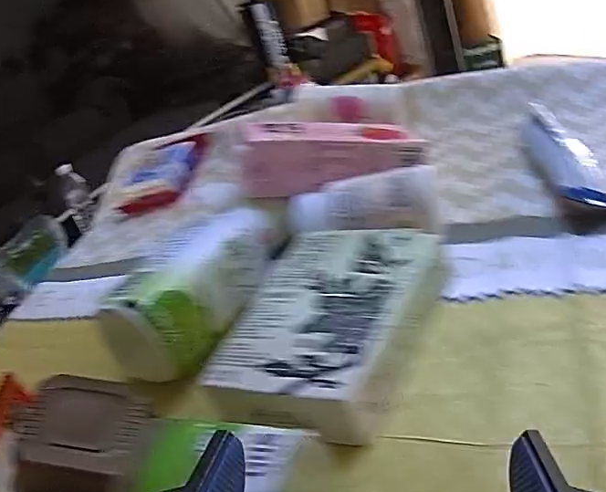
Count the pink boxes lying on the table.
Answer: One pink box
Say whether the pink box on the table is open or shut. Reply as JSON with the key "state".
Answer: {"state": "shut"}
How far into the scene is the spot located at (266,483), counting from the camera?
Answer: 6.3 inches
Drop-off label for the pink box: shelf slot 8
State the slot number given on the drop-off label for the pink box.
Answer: The pink box should go to shelf slot 8.
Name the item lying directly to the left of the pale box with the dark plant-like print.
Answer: The white and green bottle
